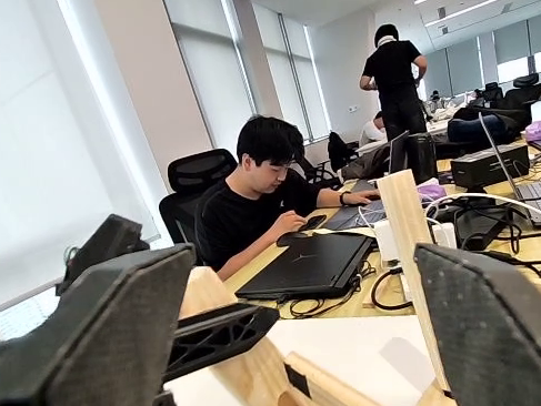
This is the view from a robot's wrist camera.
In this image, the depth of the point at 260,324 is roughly 199 mm.
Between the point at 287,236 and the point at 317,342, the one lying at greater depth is the point at 287,236.
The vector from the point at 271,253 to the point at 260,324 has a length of 825 mm.
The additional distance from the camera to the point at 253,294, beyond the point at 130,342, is 641 mm.
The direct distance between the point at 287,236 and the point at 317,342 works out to 605 mm.
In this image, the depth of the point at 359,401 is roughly 177 mm.
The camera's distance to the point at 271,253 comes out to 1021 mm.
